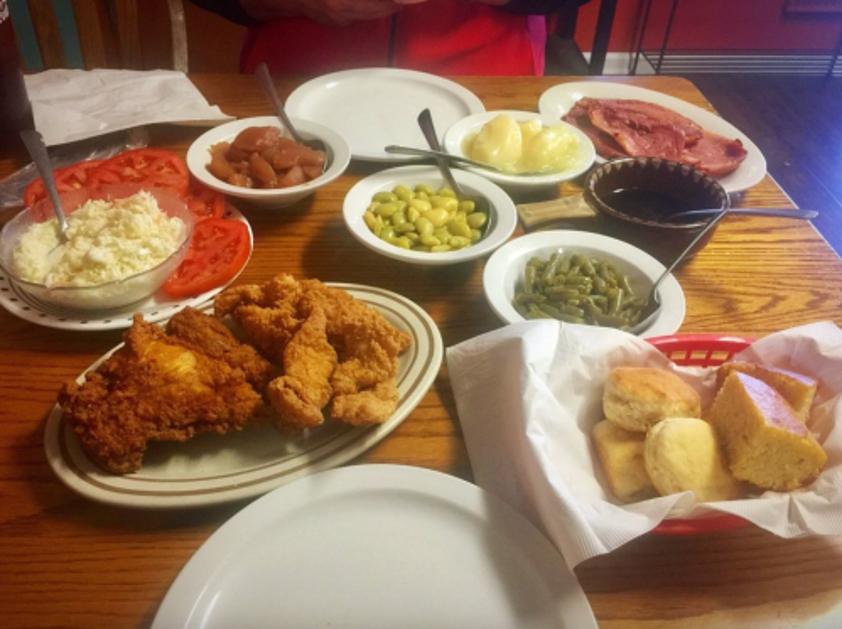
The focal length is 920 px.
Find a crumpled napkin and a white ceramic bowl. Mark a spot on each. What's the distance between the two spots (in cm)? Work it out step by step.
Crumpled napkin: at (113, 102), depth ≈ 86.2 cm
White ceramic bowl: at (593, 248), depth ≈ 71.1 cm
Gap across the image ≈ 44.7 cm
Depth gap = 86.2 − 71.1 = 15.1 cm
Straight-line distance = √(gap across the image² + depth gap²) = √(44.7² + 15.1²) = 47.2 cm
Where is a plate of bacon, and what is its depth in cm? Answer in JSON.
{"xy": [657, 130], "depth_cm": 89.3}
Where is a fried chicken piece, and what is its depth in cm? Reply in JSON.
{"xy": [156, 398], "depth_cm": 56.4}
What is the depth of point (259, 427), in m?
0.59
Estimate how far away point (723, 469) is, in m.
0.54
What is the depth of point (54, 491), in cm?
55.5
